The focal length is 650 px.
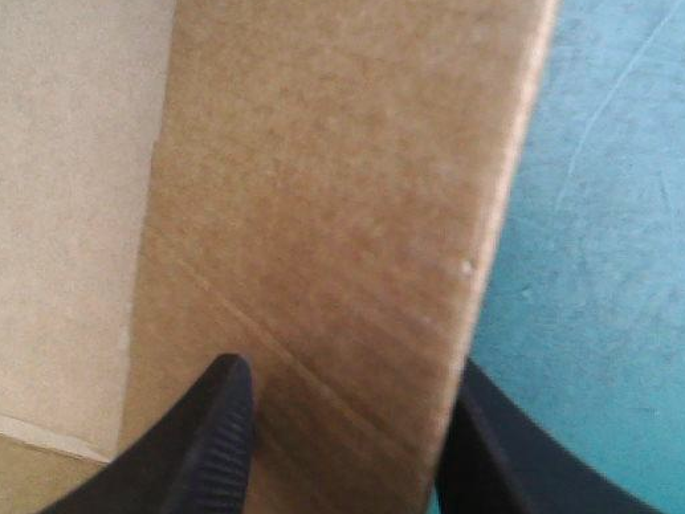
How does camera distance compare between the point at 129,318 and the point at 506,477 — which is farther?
the point at 129,318

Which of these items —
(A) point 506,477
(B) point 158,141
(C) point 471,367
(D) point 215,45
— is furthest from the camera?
(B) point 158,141

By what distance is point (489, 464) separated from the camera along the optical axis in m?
0.086

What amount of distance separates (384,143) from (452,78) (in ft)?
0.054

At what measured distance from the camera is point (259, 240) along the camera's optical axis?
0.454 ft

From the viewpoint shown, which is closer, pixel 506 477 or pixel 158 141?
pixel 506 477

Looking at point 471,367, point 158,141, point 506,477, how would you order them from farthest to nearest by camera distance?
point 158,141 > point 471,367 > point 506,477

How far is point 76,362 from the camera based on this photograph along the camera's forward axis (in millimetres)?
217

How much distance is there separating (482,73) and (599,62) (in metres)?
0.112

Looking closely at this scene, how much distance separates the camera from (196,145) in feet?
0.558

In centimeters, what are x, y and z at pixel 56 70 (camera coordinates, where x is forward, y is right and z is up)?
(20.0, -8.9, 5.8)

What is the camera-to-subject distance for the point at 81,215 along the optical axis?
0.208m

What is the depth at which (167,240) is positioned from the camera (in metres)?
0.186

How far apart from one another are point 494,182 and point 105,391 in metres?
0.173

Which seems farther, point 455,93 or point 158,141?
point 158,141

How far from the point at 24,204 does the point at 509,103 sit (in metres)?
0.176

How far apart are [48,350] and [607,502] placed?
19.1cm

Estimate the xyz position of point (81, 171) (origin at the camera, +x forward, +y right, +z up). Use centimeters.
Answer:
(20.5, -8.2, 2.7)

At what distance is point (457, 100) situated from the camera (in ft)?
0.299

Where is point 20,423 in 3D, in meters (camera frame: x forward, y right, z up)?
(0.225, -0.109, -0.056)

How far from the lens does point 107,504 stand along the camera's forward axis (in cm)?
7.4

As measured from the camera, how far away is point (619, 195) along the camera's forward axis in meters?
0.188
